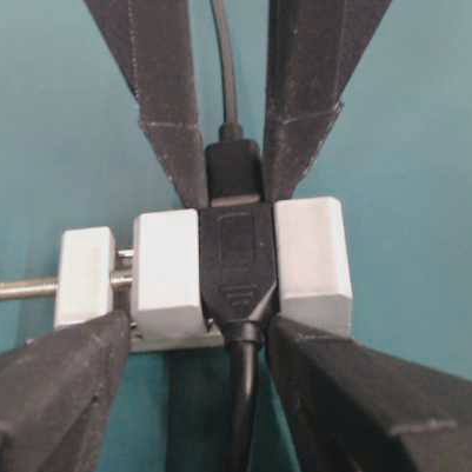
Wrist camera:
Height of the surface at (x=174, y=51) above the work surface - 6.4 cm
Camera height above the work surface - 15.9 cm
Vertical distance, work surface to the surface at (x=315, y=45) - 6.2 cm
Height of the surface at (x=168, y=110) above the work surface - 5.0 cm
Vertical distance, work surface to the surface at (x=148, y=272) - 2.3 cm
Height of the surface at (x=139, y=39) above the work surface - 6.6 cm
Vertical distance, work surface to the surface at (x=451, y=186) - 0.0 cm
